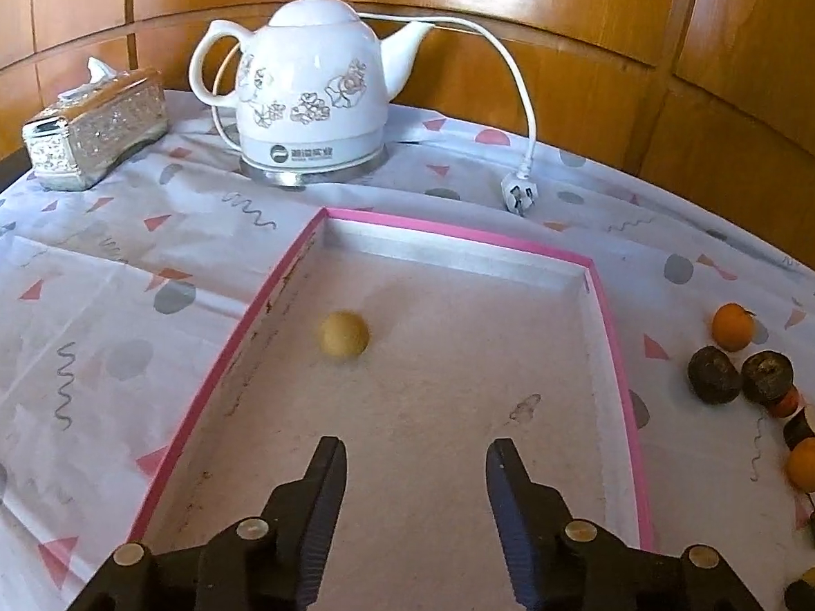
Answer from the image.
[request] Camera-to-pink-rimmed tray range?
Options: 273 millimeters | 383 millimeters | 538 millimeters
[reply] 273 millimeters
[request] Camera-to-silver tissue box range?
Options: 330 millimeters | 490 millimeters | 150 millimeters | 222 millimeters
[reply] 330 millimeters
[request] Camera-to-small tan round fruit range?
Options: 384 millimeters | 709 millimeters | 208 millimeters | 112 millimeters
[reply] 208 millimeters
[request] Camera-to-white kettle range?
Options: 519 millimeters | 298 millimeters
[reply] 298 millimeters
